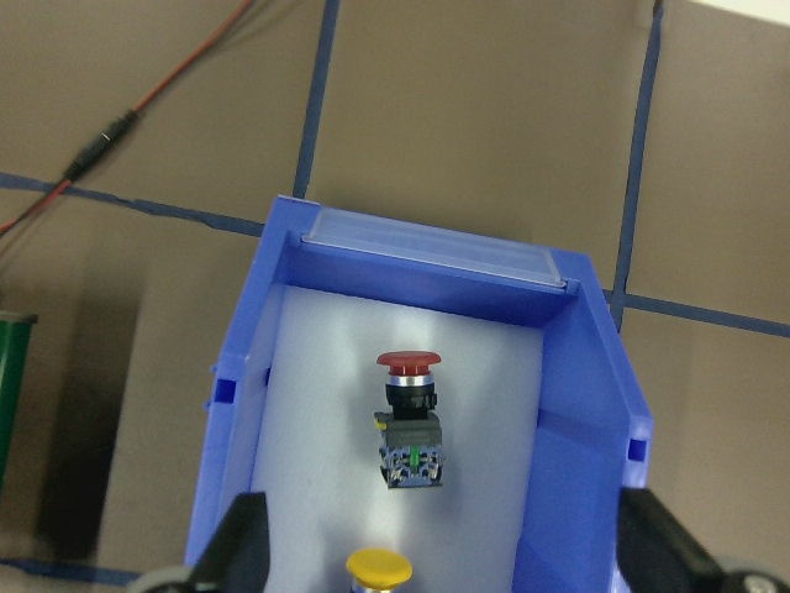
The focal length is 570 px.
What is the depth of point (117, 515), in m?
0.363
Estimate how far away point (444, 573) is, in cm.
35.6
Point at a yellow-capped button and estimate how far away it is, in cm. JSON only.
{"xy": [379, 568], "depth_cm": 32.8}
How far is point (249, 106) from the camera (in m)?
0.390
